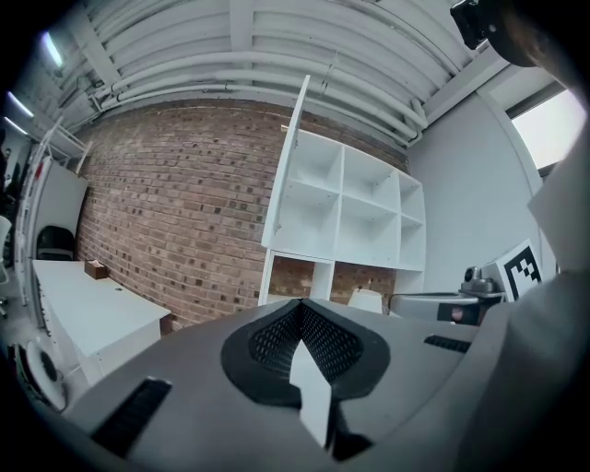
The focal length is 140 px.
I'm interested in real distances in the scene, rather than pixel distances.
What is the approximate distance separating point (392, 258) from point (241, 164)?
1.146 metres

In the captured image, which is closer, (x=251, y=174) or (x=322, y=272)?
(x=322, y=272)

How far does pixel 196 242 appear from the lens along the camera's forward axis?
76.5 centimetres

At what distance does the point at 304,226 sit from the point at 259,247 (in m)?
0.305

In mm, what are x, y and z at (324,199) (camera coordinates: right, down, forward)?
(153, -190, 744)

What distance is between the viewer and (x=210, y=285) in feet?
2.467

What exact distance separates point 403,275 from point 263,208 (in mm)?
1121

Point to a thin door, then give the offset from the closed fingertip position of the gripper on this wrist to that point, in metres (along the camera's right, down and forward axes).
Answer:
(284, 171), offset (-0.034, -0.193, 0.182)

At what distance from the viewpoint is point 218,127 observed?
87.5cm

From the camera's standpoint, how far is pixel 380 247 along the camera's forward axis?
81.7 centimetres

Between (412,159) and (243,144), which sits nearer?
(243,144)

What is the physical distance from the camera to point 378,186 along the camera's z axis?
914 mm

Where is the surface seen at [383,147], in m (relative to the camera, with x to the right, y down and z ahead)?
(0.915, -0.919, 1.186)

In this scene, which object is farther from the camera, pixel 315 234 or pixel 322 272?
pixel 315 234

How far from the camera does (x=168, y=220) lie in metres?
0.737

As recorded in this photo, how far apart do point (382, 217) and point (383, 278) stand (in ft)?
1.704

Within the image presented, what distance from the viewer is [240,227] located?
0.830 metres

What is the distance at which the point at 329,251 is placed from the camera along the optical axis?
0.656 m
